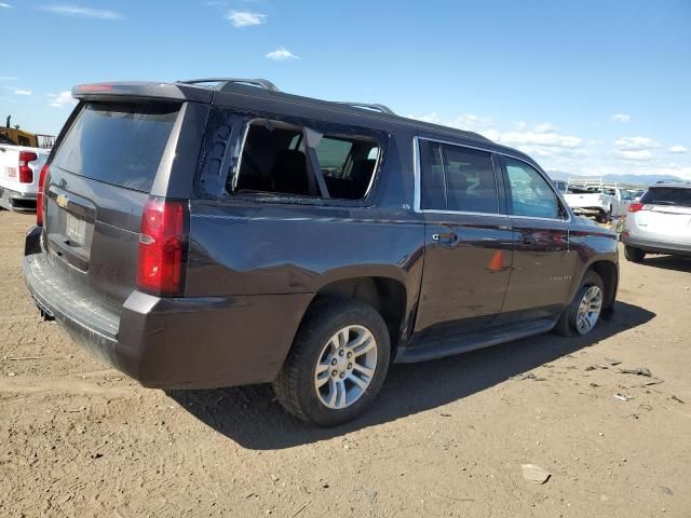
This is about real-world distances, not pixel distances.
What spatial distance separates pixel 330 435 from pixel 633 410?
234 centimetres

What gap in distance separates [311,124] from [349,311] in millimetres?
1098

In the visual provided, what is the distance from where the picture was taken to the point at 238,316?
2.86 meters

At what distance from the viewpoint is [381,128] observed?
3.68m

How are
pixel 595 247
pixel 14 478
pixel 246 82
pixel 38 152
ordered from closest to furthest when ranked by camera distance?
1. pixel 14 478
2. pixel 246 82
3. pixel 595 247
4. pixel 38 152

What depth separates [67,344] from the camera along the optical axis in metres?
4.33

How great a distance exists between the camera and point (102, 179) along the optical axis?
123 inches

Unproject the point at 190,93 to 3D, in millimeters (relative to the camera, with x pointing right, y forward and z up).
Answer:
(-751, 2787, 803)

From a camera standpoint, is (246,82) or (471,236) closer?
(246,82)

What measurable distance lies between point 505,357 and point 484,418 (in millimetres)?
1392

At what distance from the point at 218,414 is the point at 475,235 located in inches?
84.7

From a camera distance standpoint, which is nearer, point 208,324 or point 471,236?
point 208,324

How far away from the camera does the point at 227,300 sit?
2.81 meters

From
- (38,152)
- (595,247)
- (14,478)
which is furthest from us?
(38,152)

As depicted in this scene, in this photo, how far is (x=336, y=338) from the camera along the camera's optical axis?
11.1ft

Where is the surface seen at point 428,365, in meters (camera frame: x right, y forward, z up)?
(0.68, 4.75, -0.88)

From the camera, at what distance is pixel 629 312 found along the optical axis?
24.2 ft

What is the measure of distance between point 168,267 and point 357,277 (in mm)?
1200

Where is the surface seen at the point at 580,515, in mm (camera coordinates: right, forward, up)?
(1163, 2848, -1270)

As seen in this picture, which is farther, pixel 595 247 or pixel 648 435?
pixel 595 247

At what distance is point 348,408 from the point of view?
139 inches

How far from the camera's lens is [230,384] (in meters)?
3.03

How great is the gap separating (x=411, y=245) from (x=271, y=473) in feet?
5.24
